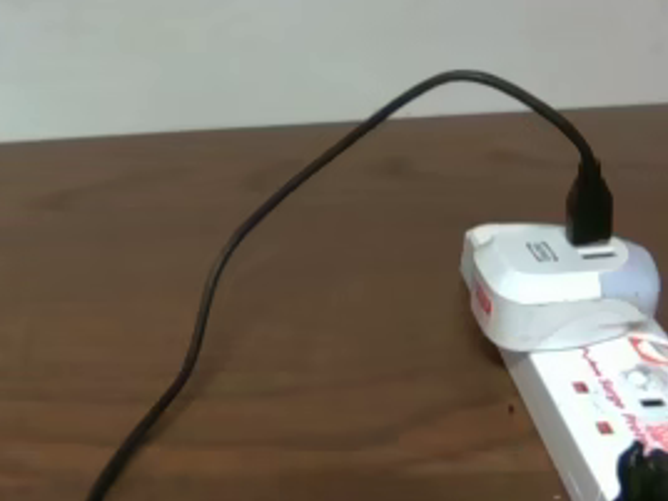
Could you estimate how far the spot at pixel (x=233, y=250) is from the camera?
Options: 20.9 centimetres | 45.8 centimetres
45.8 centimetres
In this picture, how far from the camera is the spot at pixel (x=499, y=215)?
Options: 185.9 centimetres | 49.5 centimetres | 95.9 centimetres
49.5 centimetres
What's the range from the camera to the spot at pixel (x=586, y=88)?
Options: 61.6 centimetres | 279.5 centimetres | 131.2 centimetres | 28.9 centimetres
61.6 centimetres
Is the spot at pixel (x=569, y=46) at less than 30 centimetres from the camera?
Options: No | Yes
No
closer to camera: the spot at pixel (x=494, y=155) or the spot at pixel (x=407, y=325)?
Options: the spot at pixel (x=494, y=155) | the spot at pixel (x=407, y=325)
the spot at pixel (x=407, y=325)
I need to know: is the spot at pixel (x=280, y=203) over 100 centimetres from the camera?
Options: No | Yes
No
